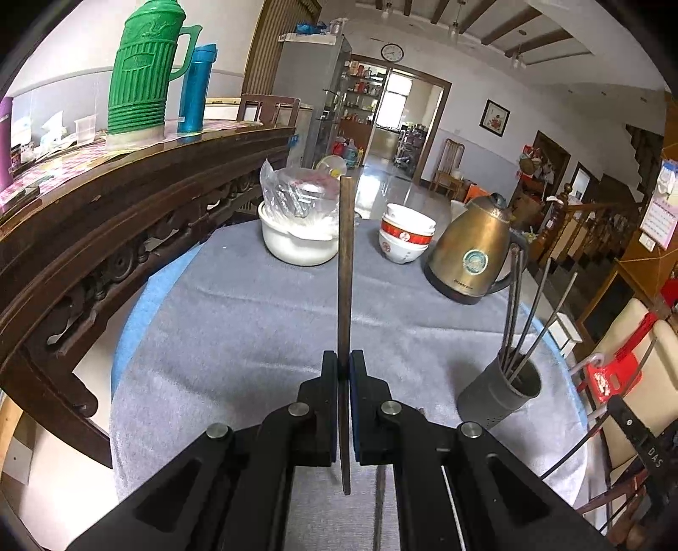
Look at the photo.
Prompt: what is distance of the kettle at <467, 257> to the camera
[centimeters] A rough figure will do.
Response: 46

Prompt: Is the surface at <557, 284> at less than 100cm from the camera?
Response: No

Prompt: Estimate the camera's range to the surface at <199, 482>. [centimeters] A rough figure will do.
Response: 4

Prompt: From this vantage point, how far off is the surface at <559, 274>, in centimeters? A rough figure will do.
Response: 219

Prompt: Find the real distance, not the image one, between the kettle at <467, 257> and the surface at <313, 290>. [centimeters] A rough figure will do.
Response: 30

